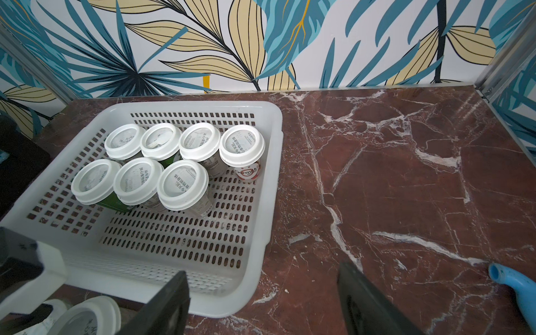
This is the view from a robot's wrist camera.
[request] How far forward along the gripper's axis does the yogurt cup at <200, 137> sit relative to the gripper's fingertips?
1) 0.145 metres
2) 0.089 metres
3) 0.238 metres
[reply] 3
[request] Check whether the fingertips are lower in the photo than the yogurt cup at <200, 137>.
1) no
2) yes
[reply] 2
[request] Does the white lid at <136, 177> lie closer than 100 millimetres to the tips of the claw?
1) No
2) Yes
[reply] 1
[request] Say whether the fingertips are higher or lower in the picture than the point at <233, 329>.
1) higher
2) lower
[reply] 1
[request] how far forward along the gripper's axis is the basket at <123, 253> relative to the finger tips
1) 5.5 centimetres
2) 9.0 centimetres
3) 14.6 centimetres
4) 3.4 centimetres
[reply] 3
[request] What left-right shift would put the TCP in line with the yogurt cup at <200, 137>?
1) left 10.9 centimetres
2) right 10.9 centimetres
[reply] 1
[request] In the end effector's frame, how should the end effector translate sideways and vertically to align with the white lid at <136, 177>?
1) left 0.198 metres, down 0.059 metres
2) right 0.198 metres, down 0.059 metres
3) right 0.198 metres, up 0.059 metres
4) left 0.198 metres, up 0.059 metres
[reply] 1
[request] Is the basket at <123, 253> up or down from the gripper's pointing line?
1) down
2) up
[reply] 1
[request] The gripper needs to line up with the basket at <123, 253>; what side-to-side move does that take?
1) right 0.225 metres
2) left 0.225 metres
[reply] 2
